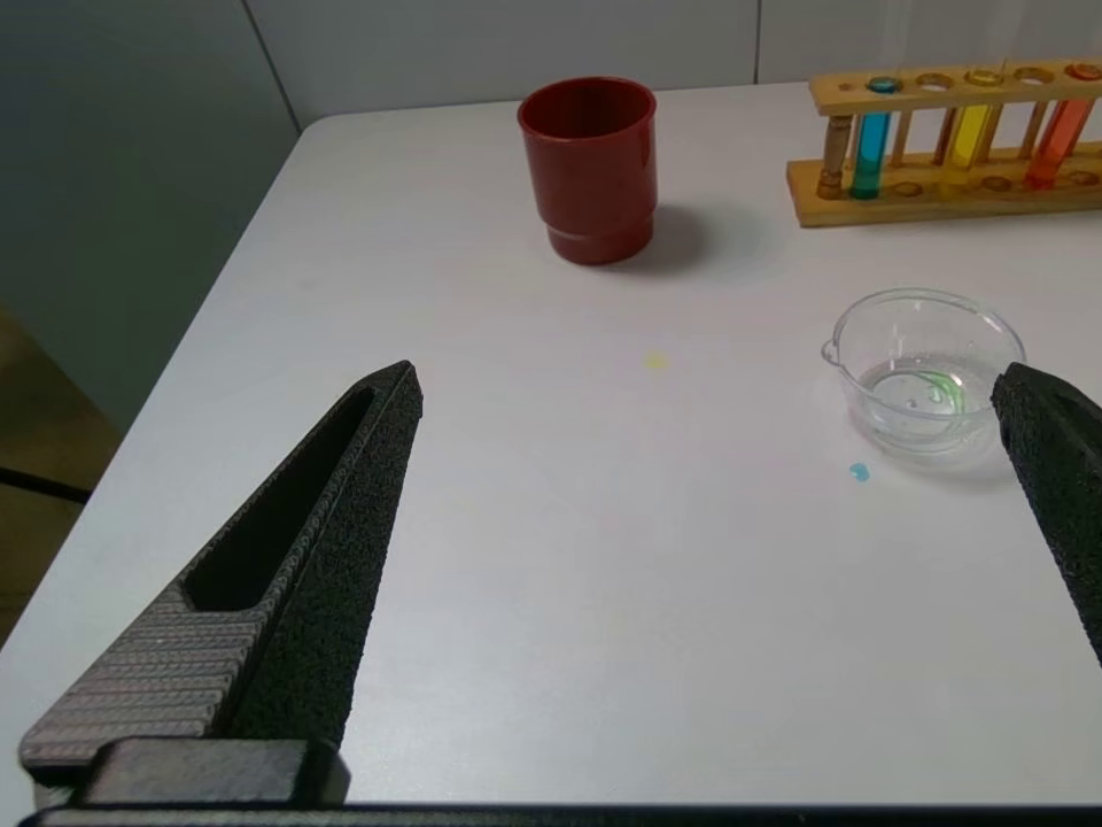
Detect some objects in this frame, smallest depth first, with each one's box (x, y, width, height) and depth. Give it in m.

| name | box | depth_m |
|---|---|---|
| clear glass bowl | [822, 288, 203, 167] | 0.398 |
| red plastic cup | [518, 77, 140, 188] | 0.408 |
| test tube | [849, 0, 62, 200] | 0.451 |
| test tube | [942, 0, 84, 191] | 0.481 |

